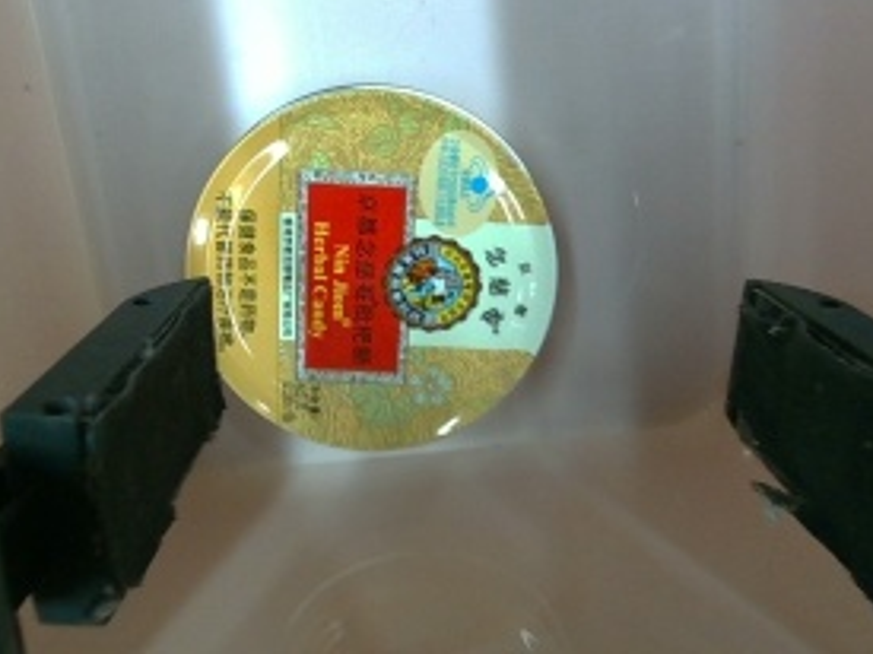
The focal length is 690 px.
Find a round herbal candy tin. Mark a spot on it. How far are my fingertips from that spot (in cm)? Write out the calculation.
Where the fingertips would meet: pixel (466, 312), depth: about 11.2 cm
Round herbal candy tin: pixel (373, 249), depth: about 12.6 cm
Forward = object depth - fingertip depth = 12.6 - 11.2 = 1.4 cm
Right of the fingertips: about -1.6 cm
Down from the fingertips: about -1.1 cm
Straight-line distance = sqrt(forward^2 + right^2 + down^2) = sqrt(1.4^2 + (-1.6)^2 + (-1.1)^2) = 2.4 cm
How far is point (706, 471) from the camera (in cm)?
14.4
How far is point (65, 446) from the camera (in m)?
0.06
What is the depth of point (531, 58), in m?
0.14
